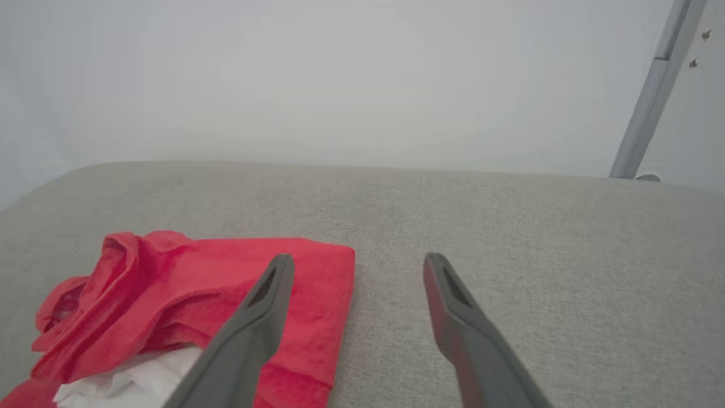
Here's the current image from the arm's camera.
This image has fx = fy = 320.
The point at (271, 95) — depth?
Depth: 60.5 cm.
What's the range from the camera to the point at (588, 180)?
About 39.3 cm from the camera.
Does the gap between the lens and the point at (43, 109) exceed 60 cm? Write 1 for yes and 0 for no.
1
